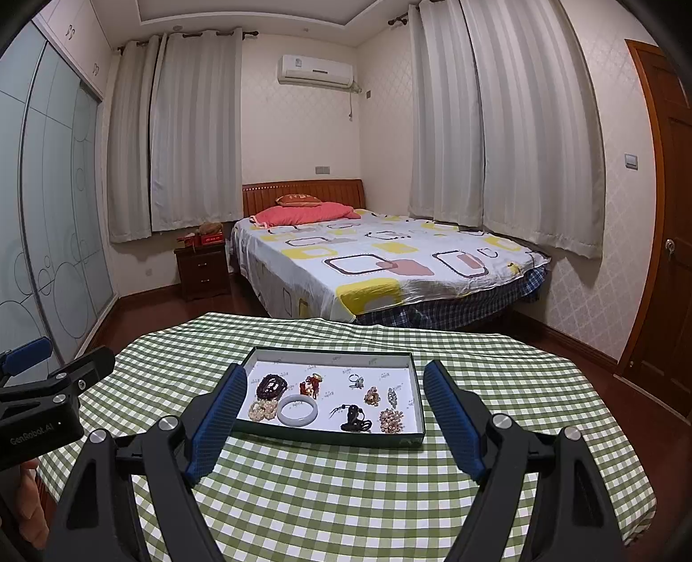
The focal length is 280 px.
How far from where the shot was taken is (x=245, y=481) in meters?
0.279

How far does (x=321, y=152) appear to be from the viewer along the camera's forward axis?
2794 millimetres

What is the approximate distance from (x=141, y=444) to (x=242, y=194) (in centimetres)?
271.0

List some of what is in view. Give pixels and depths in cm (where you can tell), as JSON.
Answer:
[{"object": "wooden door", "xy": [673, 259]}, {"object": "ring", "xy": [356, 381]}, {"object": "dark bead bracelet", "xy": [271, 387]}, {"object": "bed", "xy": [387, 262], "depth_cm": 104.8}, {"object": "pale jade bangle", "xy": [298, 410]}, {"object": "shallow dark-rimmed tray", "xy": [413, 393]}]

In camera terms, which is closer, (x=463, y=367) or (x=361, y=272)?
(x=463, y=367)

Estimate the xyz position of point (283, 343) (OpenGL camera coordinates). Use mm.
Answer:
(-148, -147, -629)

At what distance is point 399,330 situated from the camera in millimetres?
724

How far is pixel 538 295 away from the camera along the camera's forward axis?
4.796 feet

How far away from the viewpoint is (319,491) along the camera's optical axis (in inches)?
10.82

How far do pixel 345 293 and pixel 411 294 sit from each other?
23.7cm

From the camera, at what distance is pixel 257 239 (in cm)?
168.5

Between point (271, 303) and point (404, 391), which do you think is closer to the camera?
point (404, 391)

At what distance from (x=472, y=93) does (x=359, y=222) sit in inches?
55.11

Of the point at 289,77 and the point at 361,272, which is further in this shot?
the point at 289,77

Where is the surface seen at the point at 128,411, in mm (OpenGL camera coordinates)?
(-420, -248, -359)

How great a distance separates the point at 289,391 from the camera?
1.537ft

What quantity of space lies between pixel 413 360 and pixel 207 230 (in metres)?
2.213

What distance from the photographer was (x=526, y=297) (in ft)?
4.864
